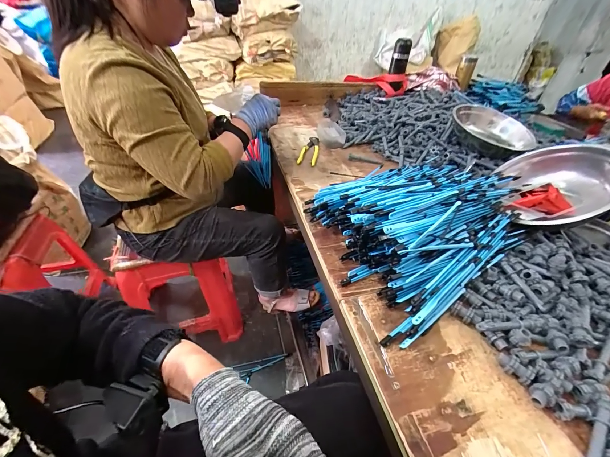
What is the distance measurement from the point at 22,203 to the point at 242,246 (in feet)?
2.271

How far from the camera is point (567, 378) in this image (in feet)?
1.111

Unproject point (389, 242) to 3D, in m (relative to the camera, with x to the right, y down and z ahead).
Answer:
(0.128, 0.022, 0.425)

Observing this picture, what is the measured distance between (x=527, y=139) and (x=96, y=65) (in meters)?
1.032

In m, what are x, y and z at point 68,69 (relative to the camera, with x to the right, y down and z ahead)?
(-0.420, -0.282, 0.496)

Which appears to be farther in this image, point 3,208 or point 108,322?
point 3,208

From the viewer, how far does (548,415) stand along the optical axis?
0.324m

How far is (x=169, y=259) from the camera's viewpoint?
0.773 metres

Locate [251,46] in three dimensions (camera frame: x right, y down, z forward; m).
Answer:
(-0.401, -1.370, 2.112)

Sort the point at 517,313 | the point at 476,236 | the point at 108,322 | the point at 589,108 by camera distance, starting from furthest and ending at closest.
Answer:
the point at 589,108, the point at 476,236, the point at 517,313, the point at 108,322

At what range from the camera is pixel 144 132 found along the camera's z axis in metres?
0.518

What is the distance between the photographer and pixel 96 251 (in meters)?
1.627

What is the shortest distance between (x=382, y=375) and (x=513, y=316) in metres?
0.216

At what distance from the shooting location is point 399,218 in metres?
0.441

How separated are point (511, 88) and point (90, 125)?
162.9 cm

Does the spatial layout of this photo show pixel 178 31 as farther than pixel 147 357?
Yes

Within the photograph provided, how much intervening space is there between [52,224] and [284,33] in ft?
6.522

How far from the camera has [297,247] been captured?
1501mm

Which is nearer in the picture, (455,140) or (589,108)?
(455,140)

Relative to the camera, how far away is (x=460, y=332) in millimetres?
400

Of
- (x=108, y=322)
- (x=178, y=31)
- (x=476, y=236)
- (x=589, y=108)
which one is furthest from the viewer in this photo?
(x=589, y=108)

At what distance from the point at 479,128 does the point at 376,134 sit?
0.967ft

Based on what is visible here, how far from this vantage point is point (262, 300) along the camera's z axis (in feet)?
3.536
